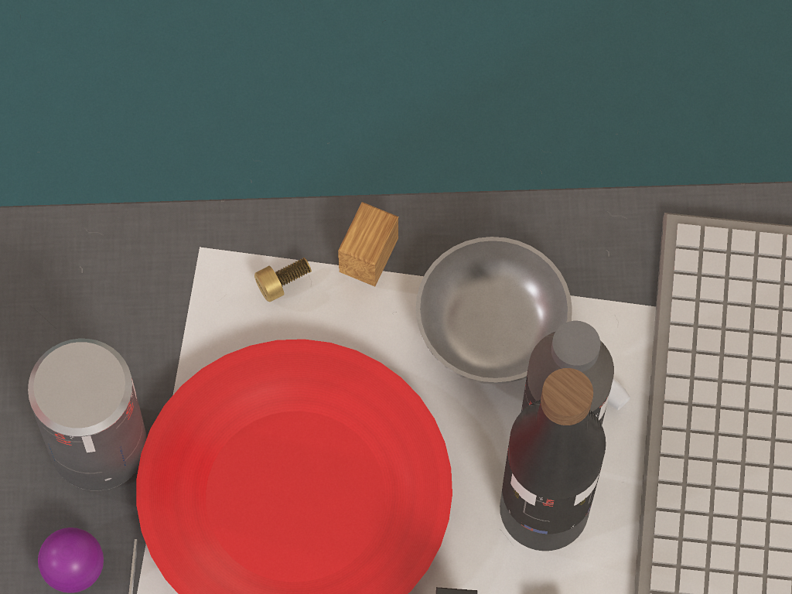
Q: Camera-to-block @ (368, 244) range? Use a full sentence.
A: The camera sees the block @ (368, 244) at a depth of 5.8 ft.
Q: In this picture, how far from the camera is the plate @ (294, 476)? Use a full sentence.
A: From the look of it, the plate @ (294, 476) is 5.7 ft from the camera.
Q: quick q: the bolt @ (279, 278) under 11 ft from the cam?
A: Yep.
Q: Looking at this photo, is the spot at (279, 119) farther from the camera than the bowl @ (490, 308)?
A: Yep.
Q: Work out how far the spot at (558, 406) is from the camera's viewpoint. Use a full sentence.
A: The spot at (558, 406) is at a depth of 5.0 ft.
